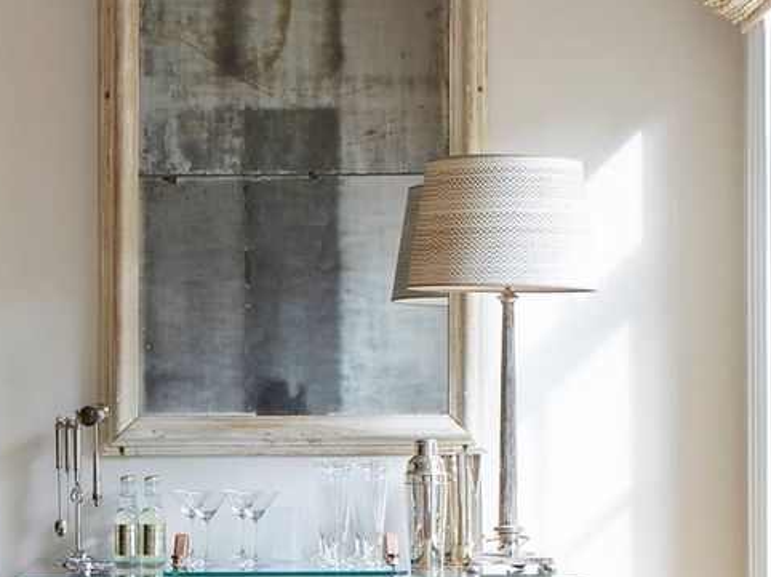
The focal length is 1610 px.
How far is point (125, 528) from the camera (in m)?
3.482
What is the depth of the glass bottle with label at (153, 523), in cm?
349.0
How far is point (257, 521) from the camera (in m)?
3.643
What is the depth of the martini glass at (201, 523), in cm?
368.4
